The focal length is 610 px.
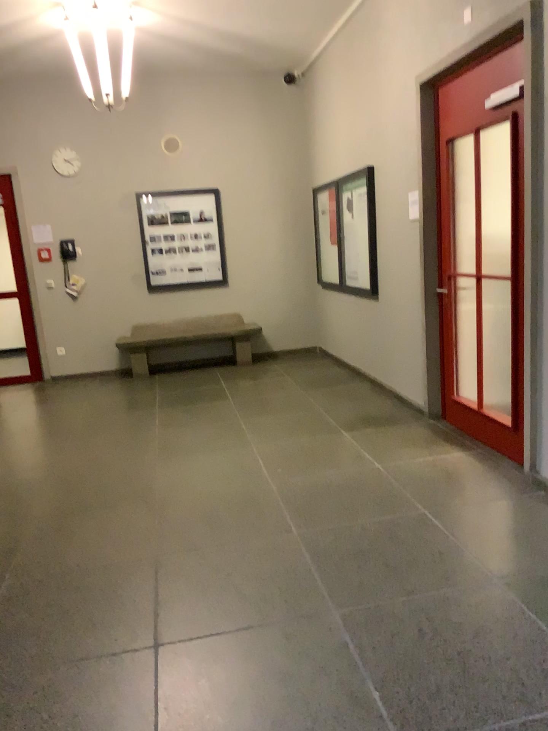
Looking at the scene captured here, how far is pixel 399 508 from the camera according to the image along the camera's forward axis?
3090 mm

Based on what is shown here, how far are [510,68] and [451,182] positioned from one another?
3.81 feet

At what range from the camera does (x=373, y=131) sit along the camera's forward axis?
4988mm

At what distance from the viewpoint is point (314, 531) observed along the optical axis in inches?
116

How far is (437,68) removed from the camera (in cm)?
387

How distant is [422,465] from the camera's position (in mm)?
3605

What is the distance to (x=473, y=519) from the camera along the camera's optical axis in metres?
2.90

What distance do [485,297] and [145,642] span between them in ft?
9.20

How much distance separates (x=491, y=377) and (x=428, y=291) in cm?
84

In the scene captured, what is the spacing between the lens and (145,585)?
259cm

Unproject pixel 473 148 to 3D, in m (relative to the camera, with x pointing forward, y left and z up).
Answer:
(3.83, -1.27, 1.32)

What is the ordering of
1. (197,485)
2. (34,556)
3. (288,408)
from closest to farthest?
(34,556), (197,485), (288,408)

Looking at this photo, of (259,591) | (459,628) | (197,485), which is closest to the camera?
(459,628)

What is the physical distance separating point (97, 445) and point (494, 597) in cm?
302

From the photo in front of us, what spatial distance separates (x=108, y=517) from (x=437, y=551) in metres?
1.72

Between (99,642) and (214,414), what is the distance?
2.81 m

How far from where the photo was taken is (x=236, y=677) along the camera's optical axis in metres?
2.02

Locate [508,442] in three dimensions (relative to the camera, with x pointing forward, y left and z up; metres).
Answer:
(3.53, -1.37, -0.50)

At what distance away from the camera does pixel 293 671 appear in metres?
2.02

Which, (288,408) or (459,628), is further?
(288,408)

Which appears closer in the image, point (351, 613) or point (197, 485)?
point (351, 613)

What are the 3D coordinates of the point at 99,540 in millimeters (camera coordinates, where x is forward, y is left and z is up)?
(3025, 864, -911)
